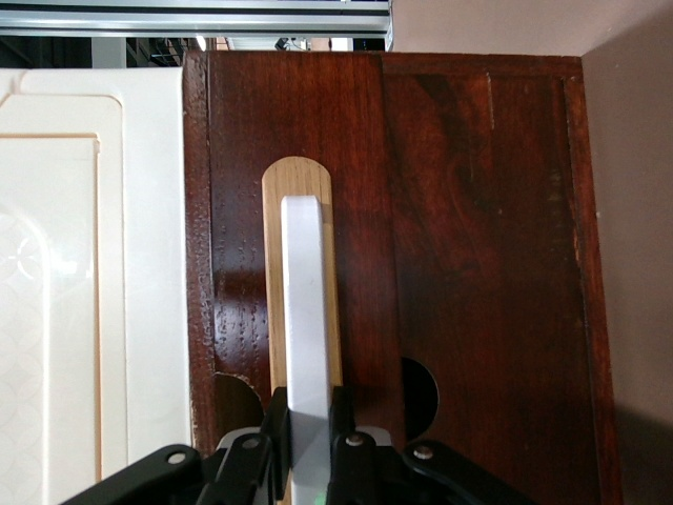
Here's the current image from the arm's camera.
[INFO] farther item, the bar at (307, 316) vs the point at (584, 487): the point at (584, 487)
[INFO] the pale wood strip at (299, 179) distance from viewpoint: 19.1 cm
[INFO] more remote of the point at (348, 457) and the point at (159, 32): the point at (159, 32)
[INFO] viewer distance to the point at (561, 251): 20.1 cm
